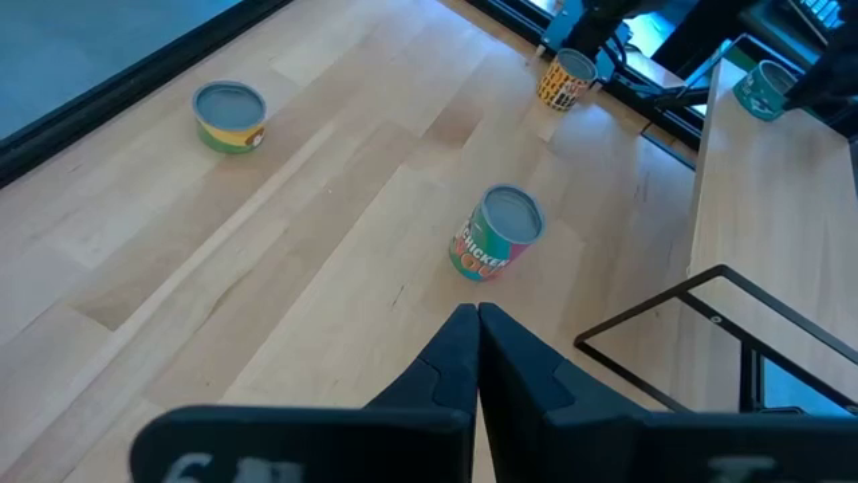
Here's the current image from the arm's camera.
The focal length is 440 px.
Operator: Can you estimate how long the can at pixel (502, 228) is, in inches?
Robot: 4.0 in.
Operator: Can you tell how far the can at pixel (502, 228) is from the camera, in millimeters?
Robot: 392 mm.
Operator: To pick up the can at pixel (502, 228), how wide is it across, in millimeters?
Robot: 57 mm.
